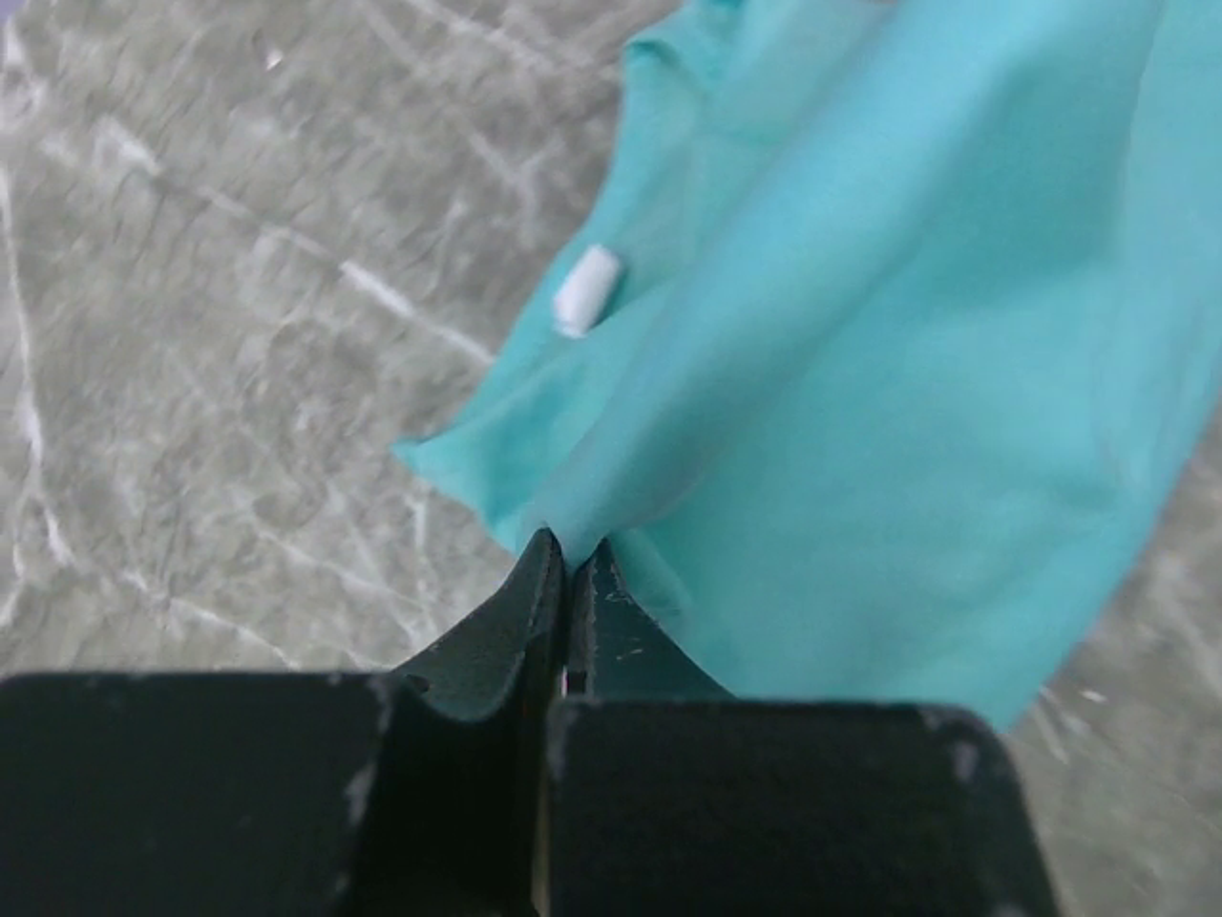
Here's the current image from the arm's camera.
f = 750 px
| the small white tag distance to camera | 24 cm |
